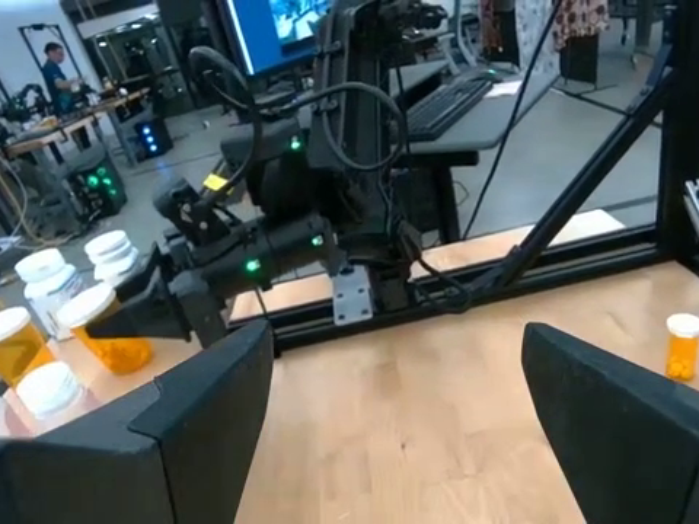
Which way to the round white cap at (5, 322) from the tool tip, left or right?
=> To bring the tool in line with the round white cap at (5, 322), nudge it left.
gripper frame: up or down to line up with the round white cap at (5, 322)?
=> In the gripper frame, the vertical direction toward the round white cap at (5, 322) is down.
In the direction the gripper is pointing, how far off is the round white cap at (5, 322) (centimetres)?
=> The forward distance from the fingertips along the approach axis to the round white cap at (5, 322) is 24.4 cm.
